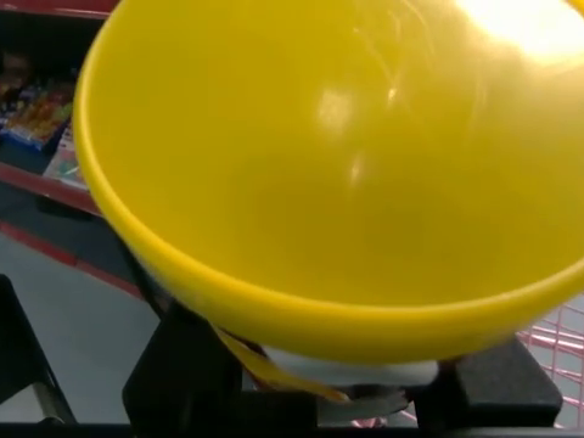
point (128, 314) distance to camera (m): 1.088
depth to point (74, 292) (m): 1.167
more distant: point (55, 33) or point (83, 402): point (83, 402)
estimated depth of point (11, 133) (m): 0.838
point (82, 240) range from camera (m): 1.174
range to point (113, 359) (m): 1.039
